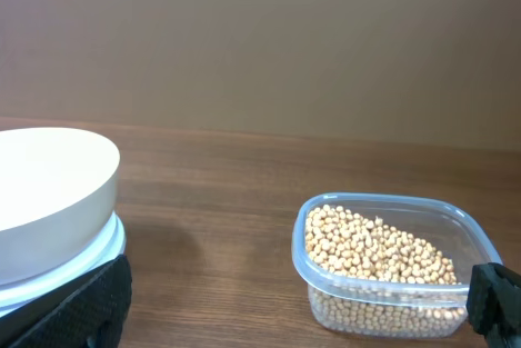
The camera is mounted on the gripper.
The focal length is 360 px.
Q: Would the gripper have to move left or right to meet the white bowl at (34, 174)?
A: left
B: right
A: A: left
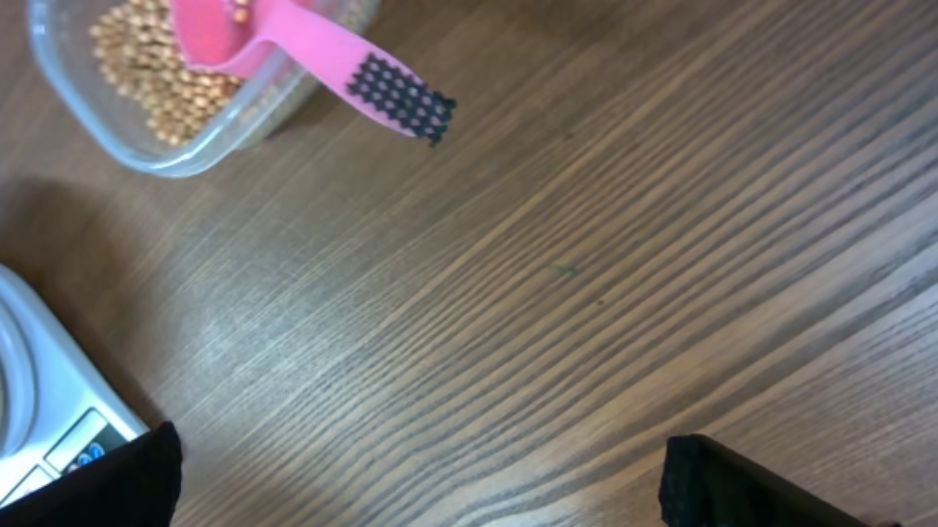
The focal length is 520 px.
Q: Would the gripper have to move left or right to meet the pink scoop at (224, 46)?
A: right
B: left
A: B: left
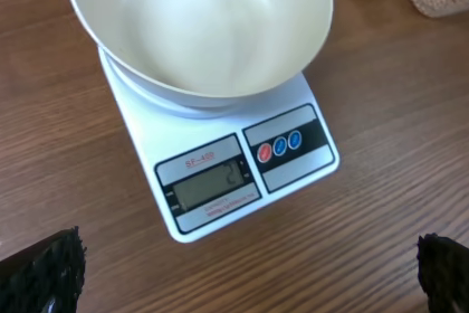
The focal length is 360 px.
Q: Would the gripper have to move left or right to meet the white scale at (228, 161)?
A: right
B: left
A: B: left
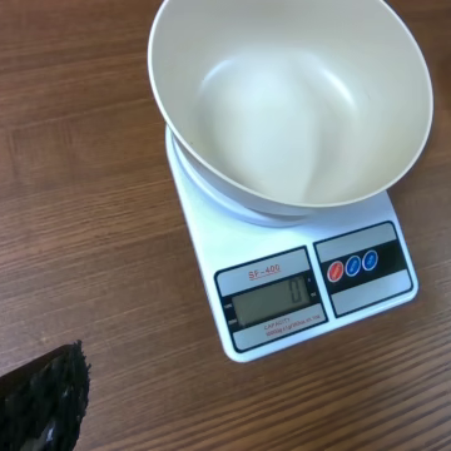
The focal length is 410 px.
Q: Would the gripper have to move left or right to meet the display at (261, 305)?
A: left
B: right
A: A: left
